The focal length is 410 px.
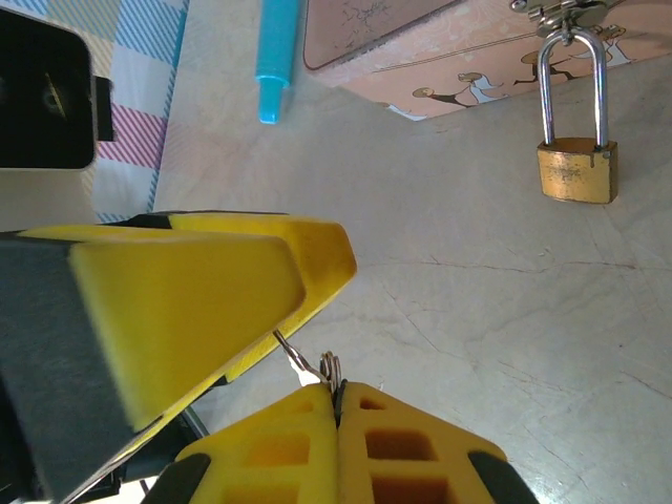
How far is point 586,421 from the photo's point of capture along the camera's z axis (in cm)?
18.0

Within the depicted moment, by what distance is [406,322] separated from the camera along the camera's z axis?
259 mm

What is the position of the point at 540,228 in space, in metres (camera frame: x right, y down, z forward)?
(0.103, -0.012, 0.202)

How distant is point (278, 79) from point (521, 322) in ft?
0.933

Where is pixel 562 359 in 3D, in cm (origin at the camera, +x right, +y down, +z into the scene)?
(10.7, 4.9, 19.0)

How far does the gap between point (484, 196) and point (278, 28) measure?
250 mm

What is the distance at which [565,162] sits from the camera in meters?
0.174

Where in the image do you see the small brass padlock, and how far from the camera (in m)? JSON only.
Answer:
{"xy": [575, 168], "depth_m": 0.172}

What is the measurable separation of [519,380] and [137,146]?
68.0 centimetres

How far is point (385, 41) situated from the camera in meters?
0.174

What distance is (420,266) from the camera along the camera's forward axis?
255mm

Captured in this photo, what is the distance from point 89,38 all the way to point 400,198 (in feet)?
1.962

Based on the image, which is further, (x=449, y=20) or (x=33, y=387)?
(x=449, y=20)

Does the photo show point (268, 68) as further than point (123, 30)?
No

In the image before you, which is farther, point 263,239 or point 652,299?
point 652,299

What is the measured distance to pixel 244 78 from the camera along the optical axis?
454 millimetres

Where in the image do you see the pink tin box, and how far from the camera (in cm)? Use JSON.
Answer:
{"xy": [420, 42], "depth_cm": 17.1}

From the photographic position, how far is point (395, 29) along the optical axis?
17.0 cm

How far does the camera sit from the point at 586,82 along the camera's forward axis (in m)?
0.192

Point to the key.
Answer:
[305, 362]
